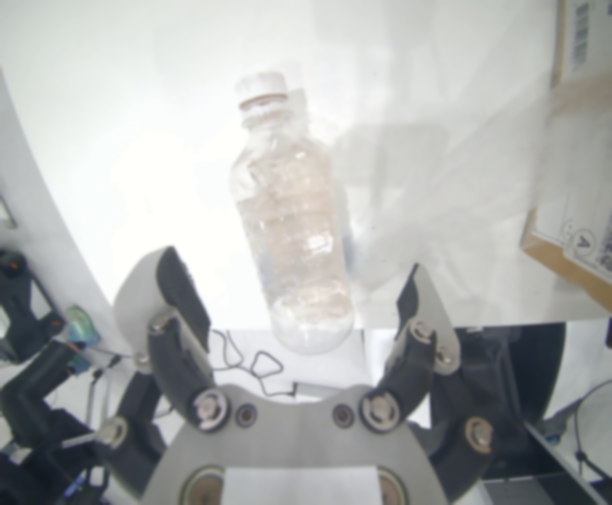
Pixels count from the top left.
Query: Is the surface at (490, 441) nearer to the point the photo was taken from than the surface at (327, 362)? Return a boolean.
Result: True
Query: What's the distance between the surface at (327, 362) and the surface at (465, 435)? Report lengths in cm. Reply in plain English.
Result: In the real scene, the surface at (327, 362) and the surface at (465, 435) are separated by 110.6cm, point to point.
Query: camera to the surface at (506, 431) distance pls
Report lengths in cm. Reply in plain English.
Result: Seen from the camera, the surface at (506, 431) lies at a depth of 54.1cm.
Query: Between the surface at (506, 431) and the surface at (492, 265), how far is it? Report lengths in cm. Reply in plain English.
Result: The surface at (506, 431) lies at a distance from the surface at (492, 265) of about 70.4cm.
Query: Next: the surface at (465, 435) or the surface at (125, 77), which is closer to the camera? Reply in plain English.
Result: The nearer to the camera, of the surface at (465, 435) and the surface at (125, 77), is the surface at (465, 435).
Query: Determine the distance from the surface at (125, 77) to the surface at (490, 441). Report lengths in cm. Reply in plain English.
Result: The direct distance between the surface at (125, 77) and the surface at (490, 441) works out to 29.5cm.
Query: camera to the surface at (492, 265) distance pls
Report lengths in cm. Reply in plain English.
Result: From where the picture was taken, the surface at (492, 265) is about 17.7cm away.
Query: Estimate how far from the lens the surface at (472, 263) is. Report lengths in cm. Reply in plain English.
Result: Looking through the camera, the surface at (472, 263) is about 18.0cm away.
